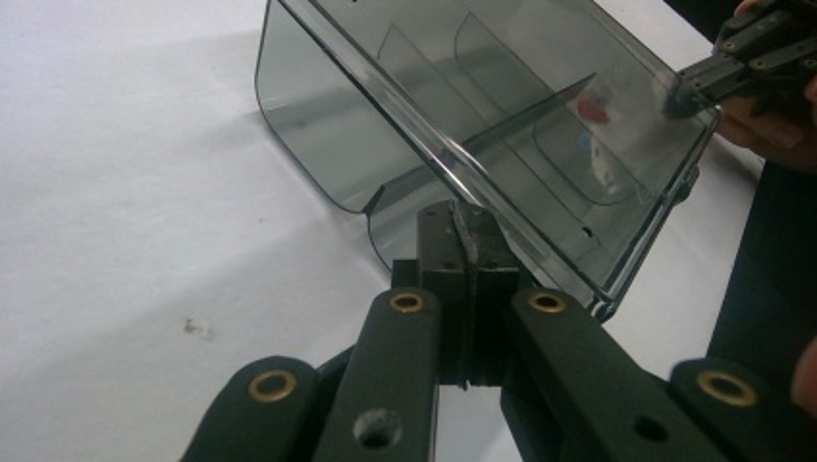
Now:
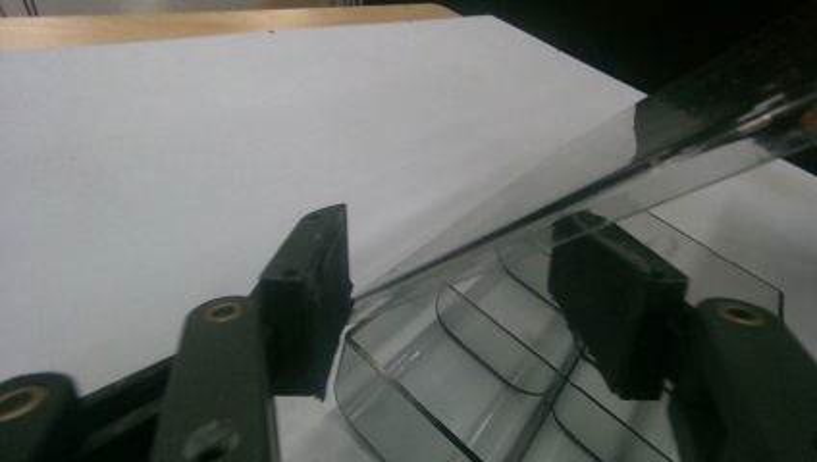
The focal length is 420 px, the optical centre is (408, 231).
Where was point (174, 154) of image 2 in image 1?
out of view
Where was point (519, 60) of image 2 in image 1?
out of view
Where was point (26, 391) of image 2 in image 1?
on the gripper
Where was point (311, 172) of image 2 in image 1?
out of view
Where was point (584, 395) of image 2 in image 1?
[518, 167]
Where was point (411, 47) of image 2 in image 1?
out of view
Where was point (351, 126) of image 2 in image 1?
out of view
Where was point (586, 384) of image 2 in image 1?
[522, 161]
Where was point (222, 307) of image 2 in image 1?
on the gripper
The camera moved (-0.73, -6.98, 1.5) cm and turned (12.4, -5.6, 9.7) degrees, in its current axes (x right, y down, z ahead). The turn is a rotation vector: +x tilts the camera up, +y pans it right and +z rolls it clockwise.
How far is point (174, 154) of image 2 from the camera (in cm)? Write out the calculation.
Same point in image 1: out of view, so can't triangulate
Estimated depth ≈ 23.4 cm
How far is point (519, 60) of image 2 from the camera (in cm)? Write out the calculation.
Same point in image 1: out of view, so can't triangulate
Estimated depth ≈ 51.8 cm
